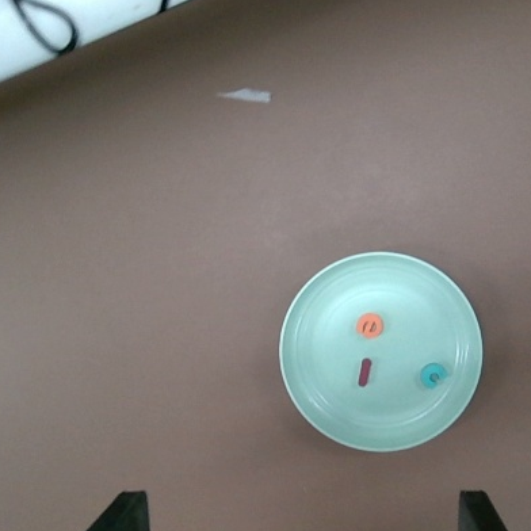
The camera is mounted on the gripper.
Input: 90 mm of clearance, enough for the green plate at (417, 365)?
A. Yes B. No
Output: B
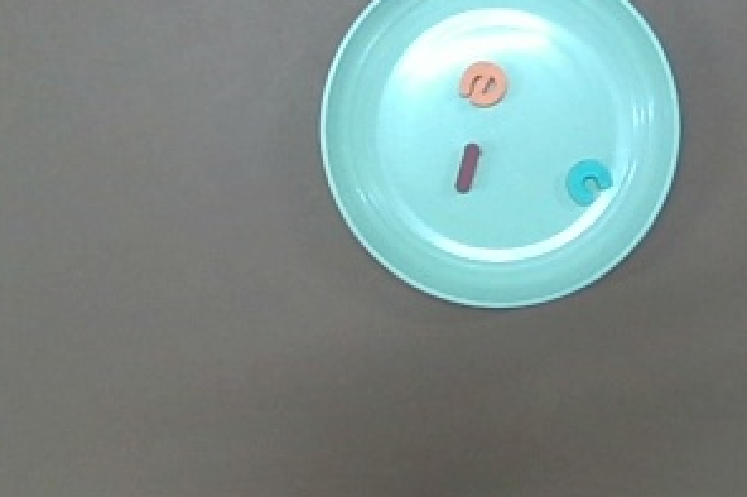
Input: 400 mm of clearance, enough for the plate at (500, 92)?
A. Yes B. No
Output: A
